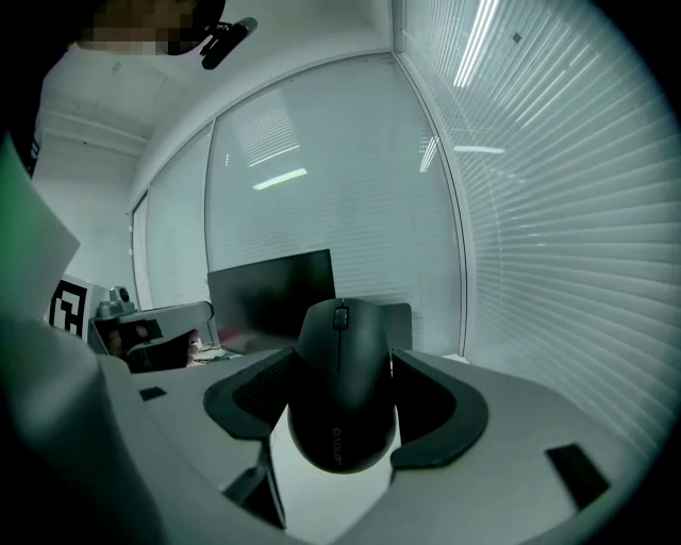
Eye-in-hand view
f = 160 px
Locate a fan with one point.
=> Not found
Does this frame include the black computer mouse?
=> Yes
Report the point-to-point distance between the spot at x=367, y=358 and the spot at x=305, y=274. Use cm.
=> 37.3 cm
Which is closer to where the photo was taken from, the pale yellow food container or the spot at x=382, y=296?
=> No pale yellow food container in this image
